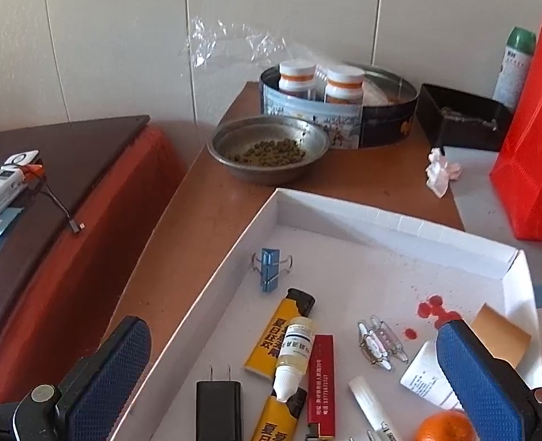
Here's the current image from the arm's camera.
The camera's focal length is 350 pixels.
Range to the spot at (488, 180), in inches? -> 16.6 inches.
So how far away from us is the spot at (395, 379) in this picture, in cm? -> 22.2 centimetres.
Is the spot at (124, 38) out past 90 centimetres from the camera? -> Nope.
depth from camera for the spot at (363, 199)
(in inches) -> 15.3 inches.
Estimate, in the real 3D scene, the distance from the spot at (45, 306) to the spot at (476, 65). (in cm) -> 89.3 centimetres.
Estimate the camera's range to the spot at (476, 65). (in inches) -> 23.4 inches.
